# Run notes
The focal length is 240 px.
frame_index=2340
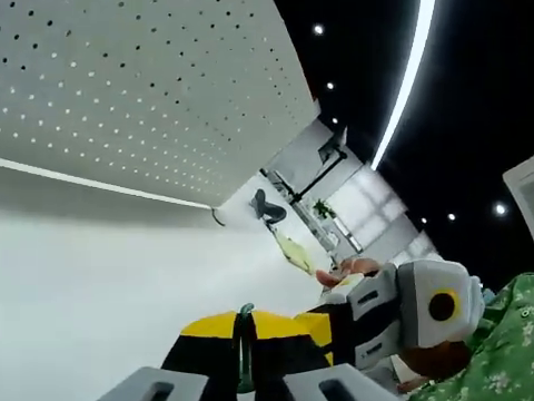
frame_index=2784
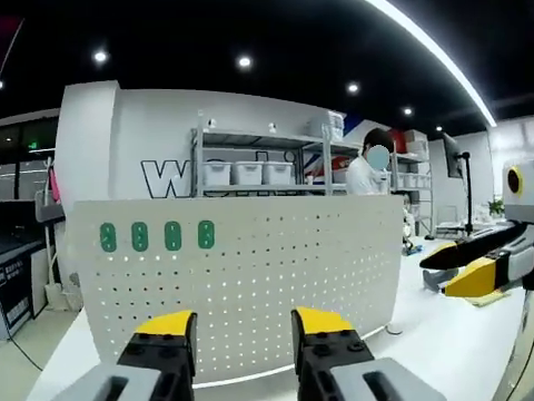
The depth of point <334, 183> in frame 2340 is 5718 millimeters.
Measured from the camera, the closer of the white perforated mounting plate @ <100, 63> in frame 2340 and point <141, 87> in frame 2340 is the white perforated mounting plate @ <100, 63> in frame 2340.
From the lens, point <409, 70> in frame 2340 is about 1741 millimeters away.
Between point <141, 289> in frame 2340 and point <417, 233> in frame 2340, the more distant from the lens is point <417, 233> in frame 2340.
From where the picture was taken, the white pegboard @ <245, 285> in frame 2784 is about 378 millimeters away.
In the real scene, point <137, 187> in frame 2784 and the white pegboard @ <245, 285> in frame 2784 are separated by 2517 millimeters, point to point.
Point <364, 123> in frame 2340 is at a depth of 4467 millimeters.
